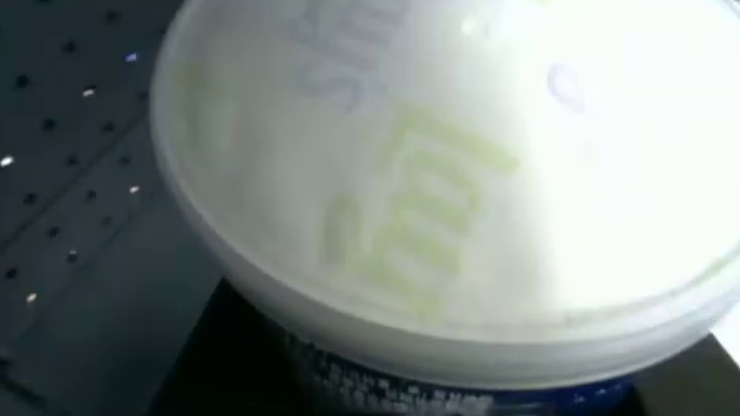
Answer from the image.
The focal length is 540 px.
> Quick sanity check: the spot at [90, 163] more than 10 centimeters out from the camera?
yes
